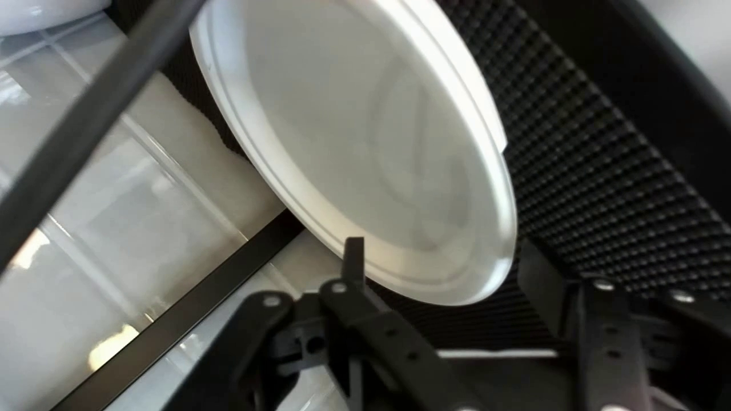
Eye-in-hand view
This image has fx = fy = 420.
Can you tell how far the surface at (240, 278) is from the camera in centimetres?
36.4 cm

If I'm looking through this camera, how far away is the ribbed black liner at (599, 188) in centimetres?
15.0 cm

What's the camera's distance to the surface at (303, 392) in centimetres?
37.5 cm

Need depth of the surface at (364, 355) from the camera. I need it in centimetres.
9.4 cm

